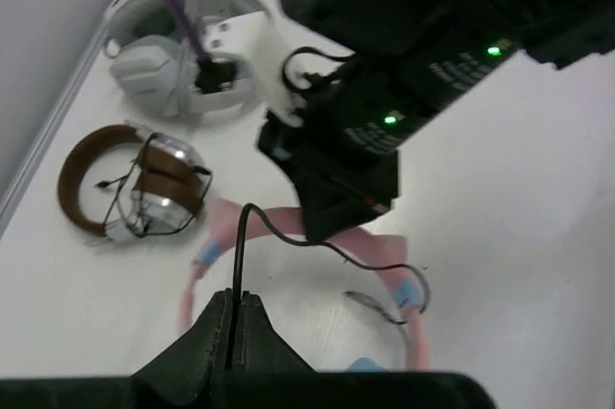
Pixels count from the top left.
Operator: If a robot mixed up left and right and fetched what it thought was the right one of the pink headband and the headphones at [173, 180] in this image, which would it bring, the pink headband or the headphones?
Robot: The headphones.
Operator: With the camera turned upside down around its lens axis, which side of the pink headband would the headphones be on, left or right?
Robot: Right.
